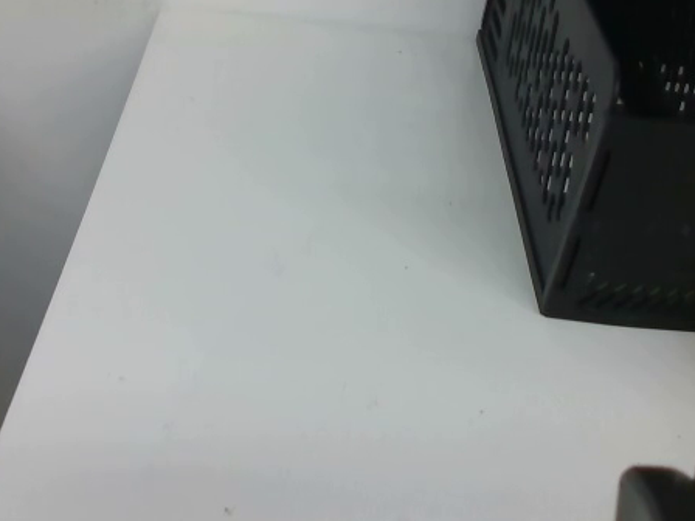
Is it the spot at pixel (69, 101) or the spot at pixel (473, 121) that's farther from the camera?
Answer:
the spot at pixel (69, 101)
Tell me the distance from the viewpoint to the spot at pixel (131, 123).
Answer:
481 mm
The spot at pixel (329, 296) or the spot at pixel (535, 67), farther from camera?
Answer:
the spot at pixel (535, 67)
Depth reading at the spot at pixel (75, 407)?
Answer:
325 mm
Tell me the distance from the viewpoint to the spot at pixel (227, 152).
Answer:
471 mm
